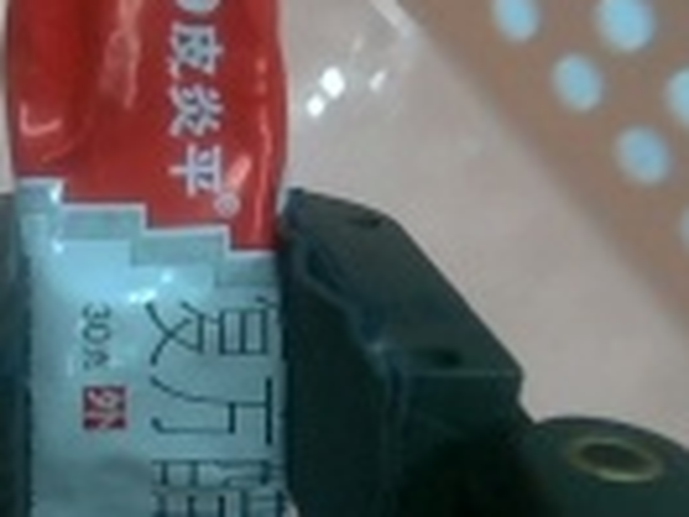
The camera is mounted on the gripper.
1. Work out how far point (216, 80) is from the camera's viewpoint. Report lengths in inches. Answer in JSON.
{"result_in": 3.7}
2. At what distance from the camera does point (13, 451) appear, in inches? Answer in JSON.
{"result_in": 3.1}
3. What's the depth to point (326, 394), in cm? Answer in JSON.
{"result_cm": 9.2}
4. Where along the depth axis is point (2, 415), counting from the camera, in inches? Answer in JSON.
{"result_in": 3.1}
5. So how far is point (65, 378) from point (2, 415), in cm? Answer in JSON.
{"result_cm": 1.8}
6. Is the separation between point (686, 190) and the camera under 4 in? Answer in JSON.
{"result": false}
